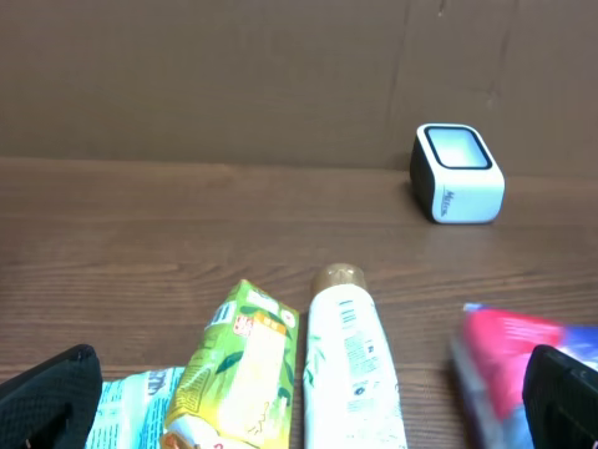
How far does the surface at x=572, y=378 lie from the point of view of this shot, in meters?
0.075 m
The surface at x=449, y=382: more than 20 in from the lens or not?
no
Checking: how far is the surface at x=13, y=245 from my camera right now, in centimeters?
41.4 cm
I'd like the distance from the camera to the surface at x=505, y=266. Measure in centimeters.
42.6 cm
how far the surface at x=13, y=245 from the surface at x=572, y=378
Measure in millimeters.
482 mm
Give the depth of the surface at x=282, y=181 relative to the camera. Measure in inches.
22.7 in
